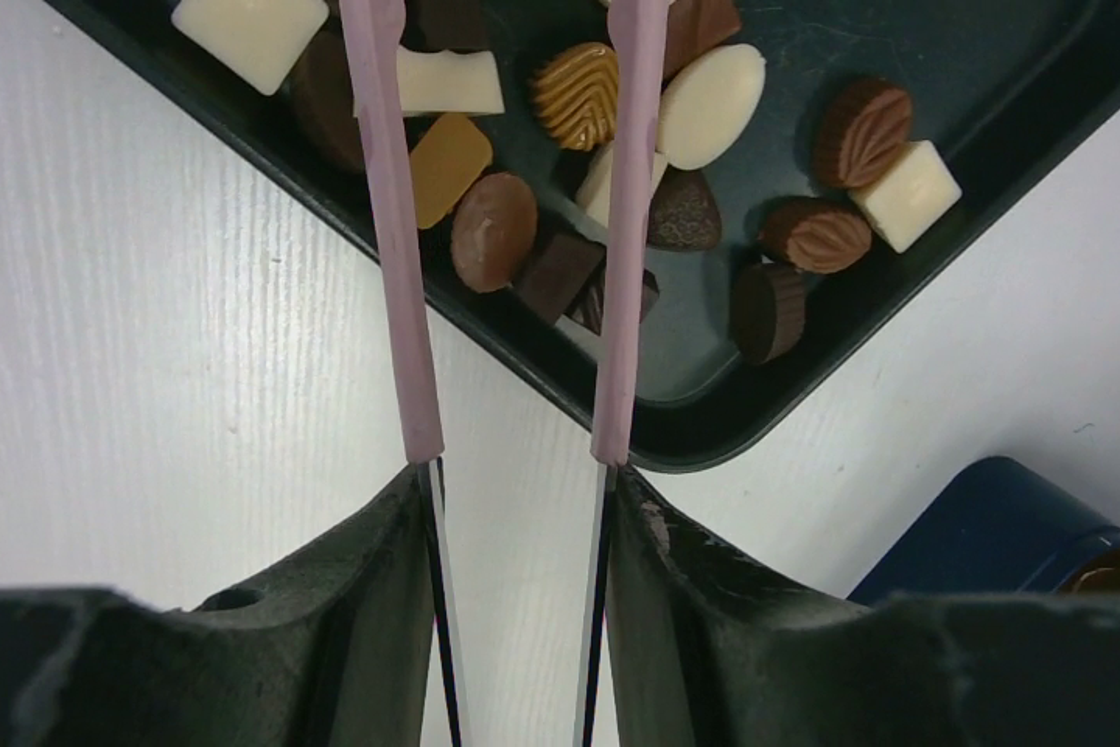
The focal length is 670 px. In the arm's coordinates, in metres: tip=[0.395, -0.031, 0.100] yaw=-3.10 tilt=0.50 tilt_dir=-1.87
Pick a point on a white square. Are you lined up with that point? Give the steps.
White square: at (913, 193)
Spot straight below the gripper: (484, 355)
Error right in the picture ≈ 0.144 m
Error up in the picture ≈ 0.043 m
Picture right, in the arm's axes = (cos(yaw), sin(yaw)) = (cos(-3.10), sin(-3.10)) = (-0.999, -0.042)
Picture up, in the arm's axes = (-sin(yaw), cos(yaw)) = (0.042, -0.999)
Move = error right × picture right + error up × picture up = 0.144 × (-0.999, -0.042) + 0.043 × (0.042, -0.999) = (-0.142, -0.049) m
Goal = tip + move = (0.395, -0.031) + (-0.142, -0.049) = (0.253, -0.080) m
Distance to move = √((-0.142)² + (-0.049)²) = 0.150 m
Lined up (within 0.02 m)? 0.150 ≥ 0.02, so no
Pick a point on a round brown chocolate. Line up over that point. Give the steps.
Round brown chocolate: at (492, 237)
Spot straight below the gripper: (484, 355)
Error right in the picture ≈ 0.004 m
Error up in the picture ≈ 0.035 m
Picture right, in the arm's axes = (cos(yaw), sin(yaw)) = (cos(-3.10), sin(-3.10)) = (-0.999, -0.042)
Picture up, in the arm's axes = (-sin(yaw), cos(yaw)) = (0.042, -0.999)
Move = error right × picture right + error up × picture up = 0.004 × (-0.999, -0.042) + 0.035 × (0.042, -0.999) = (-0.003, -0.035) m
Goal = tip + move = (0.395, -0.031) + (-0.003, -0.035) = (0.392, -0.066) m
Distance to move = √((-0.003)² + (-0.035)²) = 0.035 m
Already lined up (within 0.02 m)? 0.035 ≥ 0.02, so no
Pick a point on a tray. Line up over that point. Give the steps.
Tray: at (1019, 70)
Spot straight below the gripper: (484, 355)
Error right in the picture ≈ 0.185 m
Error up in the picture ≈ 0.079 m
Picture right, in the arm's axes = (cos(yaw), sin(yaw)) = (cos(-3.10), sin(-3.10)) = (-0.999, -0.042)
Picture up, in the arm's axes = (-sin(yaw), cos(yaw)) = (0.042, -0.999)
Move = error right × picture right + error up × picture up = 0.185 × (-0.999, -0.042) + 0.079 × (0.042, -0.999) = (-0.181, -0.087) m
Goal = tip + move = (0.395, -0.031) + (-0.181, -0.087) = (0.214, -0.118) m
Distance to move = √((-0.181)² + (-0.087)²) = 0.201 m
Already lined up (within 0.02 m)? 0.201 ≥ 0.02, so no
